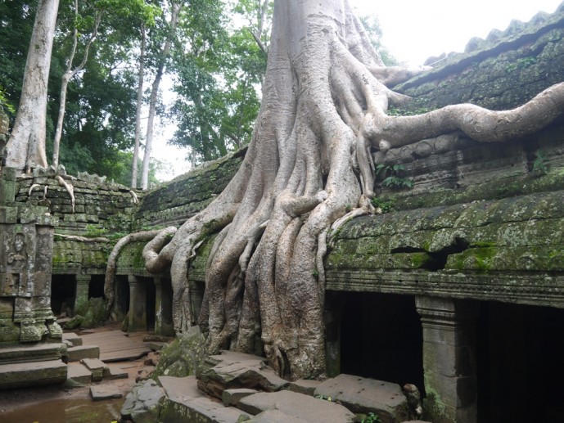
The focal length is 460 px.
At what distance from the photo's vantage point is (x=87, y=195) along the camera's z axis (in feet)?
41.2

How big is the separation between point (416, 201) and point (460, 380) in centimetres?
193

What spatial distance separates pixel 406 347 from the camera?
5.54 m

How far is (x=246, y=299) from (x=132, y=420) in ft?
5.26

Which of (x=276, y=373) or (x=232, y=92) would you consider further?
(x=232, y=92)

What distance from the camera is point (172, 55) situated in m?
18.4

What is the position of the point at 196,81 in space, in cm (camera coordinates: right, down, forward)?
(-348, -528, 1853)

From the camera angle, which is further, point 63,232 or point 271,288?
point 63,232

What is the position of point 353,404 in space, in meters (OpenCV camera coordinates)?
(0.52, 1.42, 3.37)

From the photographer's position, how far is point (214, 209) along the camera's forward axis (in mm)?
7292

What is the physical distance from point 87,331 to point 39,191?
4.61 metres

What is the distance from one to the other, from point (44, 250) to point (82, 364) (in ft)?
5.46

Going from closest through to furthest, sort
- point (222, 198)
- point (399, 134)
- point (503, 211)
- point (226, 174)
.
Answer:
point (503, 211)
point (399, 134)
point (222, 198)
point (226, 174)

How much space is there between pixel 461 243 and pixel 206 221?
4.65 metres

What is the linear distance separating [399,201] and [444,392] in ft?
7.02

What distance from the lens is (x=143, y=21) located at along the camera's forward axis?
55.9 ft

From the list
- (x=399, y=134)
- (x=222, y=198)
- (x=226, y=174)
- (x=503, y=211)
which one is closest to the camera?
(x=503, y=211)

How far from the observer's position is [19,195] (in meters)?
11.6

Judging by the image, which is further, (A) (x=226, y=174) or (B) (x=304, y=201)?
(A) (x=226, y=174)

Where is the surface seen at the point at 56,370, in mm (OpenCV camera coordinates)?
(-2684, 1887, 5427)

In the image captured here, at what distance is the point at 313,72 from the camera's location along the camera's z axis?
6.41 m

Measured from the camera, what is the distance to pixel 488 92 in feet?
17.0

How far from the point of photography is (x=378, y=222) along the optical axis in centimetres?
414
